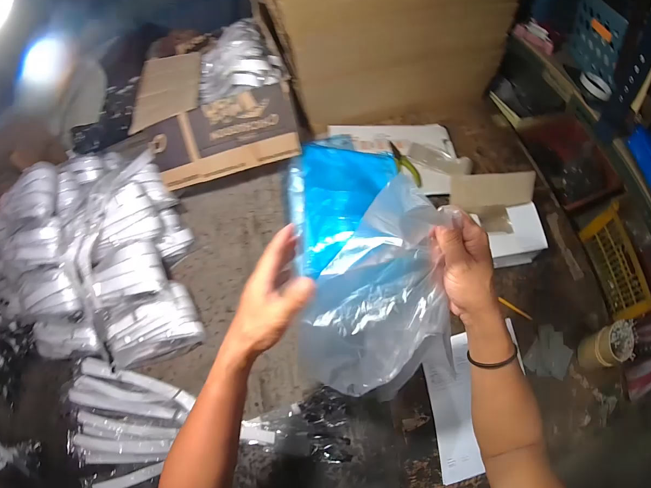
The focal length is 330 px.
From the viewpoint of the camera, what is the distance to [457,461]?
1.661 ft

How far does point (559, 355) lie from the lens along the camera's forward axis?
1.847 ft

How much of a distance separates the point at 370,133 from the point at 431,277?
618mm

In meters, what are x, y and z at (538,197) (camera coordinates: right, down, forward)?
(0.570, -0.123, 0.749)

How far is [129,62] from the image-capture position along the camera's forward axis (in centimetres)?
95.5

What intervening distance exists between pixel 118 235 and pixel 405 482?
2.571 ft

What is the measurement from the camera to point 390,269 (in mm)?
340

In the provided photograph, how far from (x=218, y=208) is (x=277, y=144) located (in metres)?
0.23

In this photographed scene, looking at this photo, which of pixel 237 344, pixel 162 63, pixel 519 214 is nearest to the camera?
pixel 237 344

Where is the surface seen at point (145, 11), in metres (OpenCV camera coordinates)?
(-0.806, -1.098, 1.105)

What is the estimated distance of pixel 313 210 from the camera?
2.332ft

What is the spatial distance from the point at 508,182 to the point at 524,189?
0.05 m

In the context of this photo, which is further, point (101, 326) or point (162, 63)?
point (162, 63)

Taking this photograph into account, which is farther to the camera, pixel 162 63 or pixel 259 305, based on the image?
pixel 162 63

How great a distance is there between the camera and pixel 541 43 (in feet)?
1.89

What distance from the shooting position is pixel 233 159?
2.323ft

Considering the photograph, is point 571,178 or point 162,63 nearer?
point 162,63

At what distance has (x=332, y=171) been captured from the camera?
0.75m

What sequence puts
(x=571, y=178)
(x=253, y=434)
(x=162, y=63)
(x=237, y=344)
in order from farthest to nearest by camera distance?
(x=571, y=178)
(x=162, y=63)
(x=253, y=434)
(x=237, y=344)

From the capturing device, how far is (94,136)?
0.94 metres

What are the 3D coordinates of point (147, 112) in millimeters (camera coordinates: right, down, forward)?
(-420, -319, 672)

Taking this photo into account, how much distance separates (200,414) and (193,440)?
0.03 meters

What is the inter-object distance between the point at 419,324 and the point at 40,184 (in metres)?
0.81
